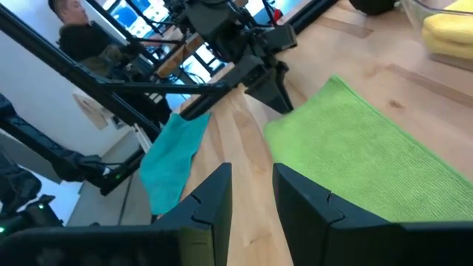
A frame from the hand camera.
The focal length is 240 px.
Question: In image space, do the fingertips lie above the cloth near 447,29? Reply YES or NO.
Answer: NO

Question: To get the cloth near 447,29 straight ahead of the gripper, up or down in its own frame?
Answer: up

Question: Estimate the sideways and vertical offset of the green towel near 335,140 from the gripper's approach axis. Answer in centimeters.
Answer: right 12.5 / down 6.8

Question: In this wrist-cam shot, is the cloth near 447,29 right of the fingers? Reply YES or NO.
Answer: YES

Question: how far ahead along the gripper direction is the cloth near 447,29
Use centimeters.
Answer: 18.4

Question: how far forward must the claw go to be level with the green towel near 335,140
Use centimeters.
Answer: 20.3

